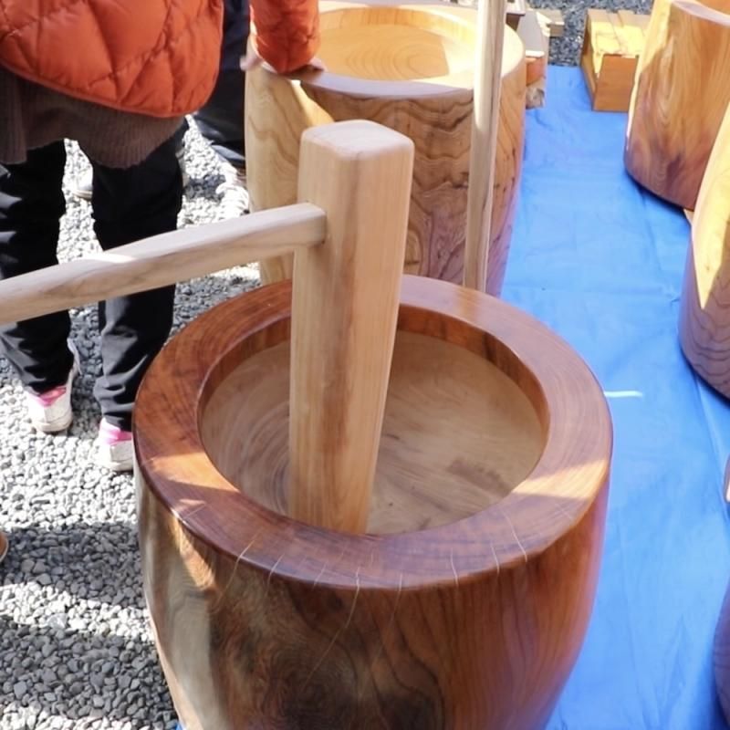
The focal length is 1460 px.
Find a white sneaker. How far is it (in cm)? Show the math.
Pixel: (54, 402)
Endpoints: (40, 431), (78, 351)
Span in the image = √((78 − 40)² + (431 − 351)²) = 89 px
True span ≈ 18.0 cm
Depth = focal length × true span / span in the image = 1460 × 18.0 / 89 = 295.3 cm
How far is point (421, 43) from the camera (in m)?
2.946
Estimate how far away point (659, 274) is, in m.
3.577
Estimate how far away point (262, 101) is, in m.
2.730
